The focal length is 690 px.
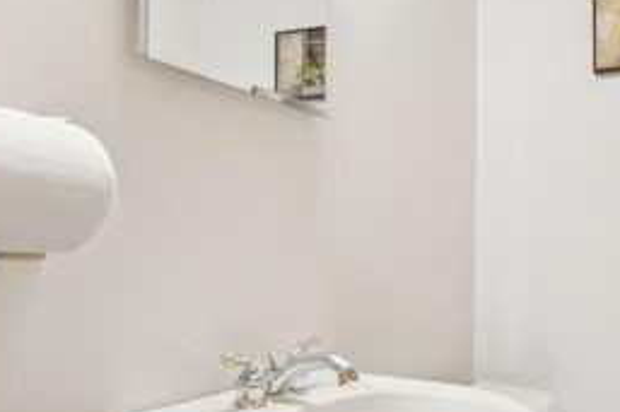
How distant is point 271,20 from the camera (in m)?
1.21

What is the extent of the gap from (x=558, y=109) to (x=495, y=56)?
259 mm

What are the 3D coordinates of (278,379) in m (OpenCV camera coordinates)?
(-0.04, 0.26, 1.03)

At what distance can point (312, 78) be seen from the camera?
50.6 inches

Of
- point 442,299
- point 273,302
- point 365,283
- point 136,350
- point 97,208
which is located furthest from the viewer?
point 442,299

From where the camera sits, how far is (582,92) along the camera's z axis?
75.8 inches

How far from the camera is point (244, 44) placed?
1.16 metres

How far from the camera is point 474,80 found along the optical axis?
6.78 ft

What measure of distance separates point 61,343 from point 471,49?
1.56 meters

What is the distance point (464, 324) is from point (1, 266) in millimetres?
1426

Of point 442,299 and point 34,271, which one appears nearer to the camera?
point 34,271

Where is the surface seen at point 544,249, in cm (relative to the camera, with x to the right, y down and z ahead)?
(69, 13, 194)

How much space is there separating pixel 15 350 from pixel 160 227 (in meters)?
0.26

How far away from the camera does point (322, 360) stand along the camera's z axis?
1030 mm

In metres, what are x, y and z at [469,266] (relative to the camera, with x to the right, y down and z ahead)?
(0.48, 0.18, 2.00)

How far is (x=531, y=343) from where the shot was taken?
6.35 ft

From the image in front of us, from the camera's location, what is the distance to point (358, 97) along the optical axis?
1.45 m

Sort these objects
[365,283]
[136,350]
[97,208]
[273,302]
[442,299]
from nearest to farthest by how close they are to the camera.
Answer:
[97,208], [136,350], [273,302], [365,283], [442,299]

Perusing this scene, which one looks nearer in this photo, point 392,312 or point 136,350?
point 136,350

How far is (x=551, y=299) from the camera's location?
1.92 meters

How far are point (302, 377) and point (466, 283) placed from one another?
1029mm

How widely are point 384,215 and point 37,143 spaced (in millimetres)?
980
